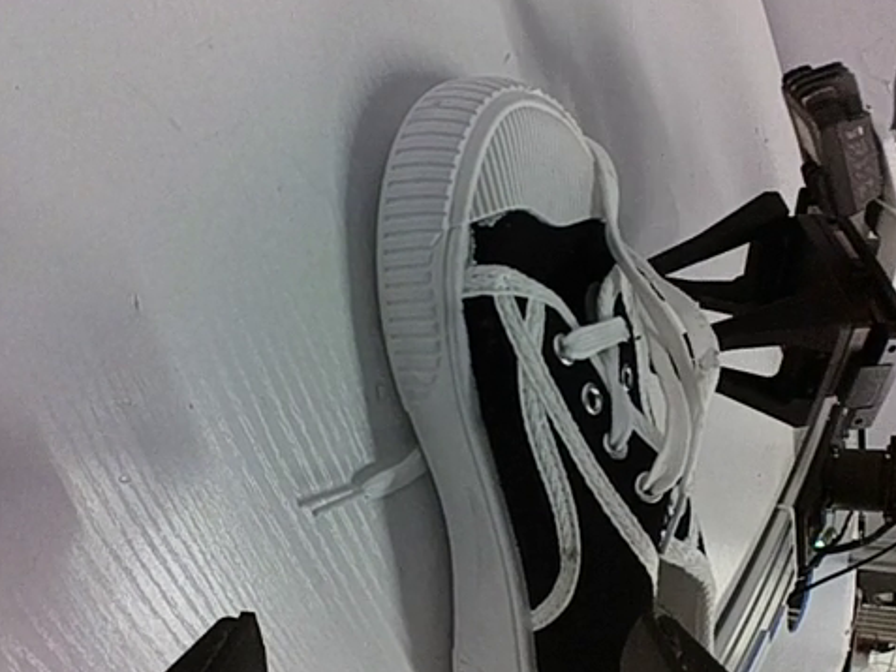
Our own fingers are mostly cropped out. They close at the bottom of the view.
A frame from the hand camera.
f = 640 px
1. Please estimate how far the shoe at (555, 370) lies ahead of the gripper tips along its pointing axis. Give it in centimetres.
8.0 centimeters in the pointing direction.
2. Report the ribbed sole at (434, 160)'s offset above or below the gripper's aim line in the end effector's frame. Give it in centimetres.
The ribbed sole at (434, 160) is 5.4 centimeters up.
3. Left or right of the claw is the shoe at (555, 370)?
The answer is right.
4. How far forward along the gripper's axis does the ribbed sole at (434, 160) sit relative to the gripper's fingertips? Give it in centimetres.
Something like 10.6 centimeters.
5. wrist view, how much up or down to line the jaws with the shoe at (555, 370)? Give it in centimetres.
Looks like 0.5 centimeters up.
